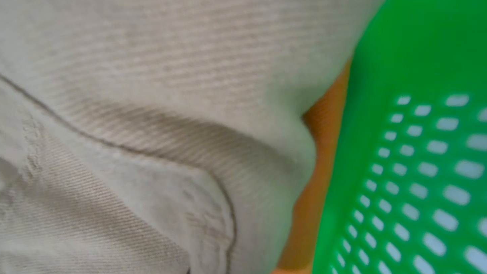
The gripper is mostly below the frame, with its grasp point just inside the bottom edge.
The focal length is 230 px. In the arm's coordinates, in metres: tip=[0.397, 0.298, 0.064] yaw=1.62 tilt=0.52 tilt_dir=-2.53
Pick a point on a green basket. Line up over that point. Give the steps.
Green basket: at (435, 249)
Where the gripper would land: (226, 263)
Error right in the image ≈ 0.091 m
Error up in the image ≈ 0.001 m
Image right, in the arm's axes = (cos(yaw), sin(yaw)) = (cos(1.62), sin(1.62)) = (-0.049, 0.999)
Image up, in the arm's axes = (-sin(yaw), cos(yaw)) = (-0.999, -0.049)
Move = error right × image right + error up × image up = 0.091 × (-0.049, 0.999) + 0.001 × (-0.999, -0.049) = (-0.005, 0.091) m
Target = tip + move = (0.397, 0.298) + (-0.005, 0.091) = (0.392, 0.389) m
Distance to move = √((-0.005)² + 0.091²) = 0.091 m
Lined up already (within 0.02 m)? 0.091 ≥ 0.02, so no
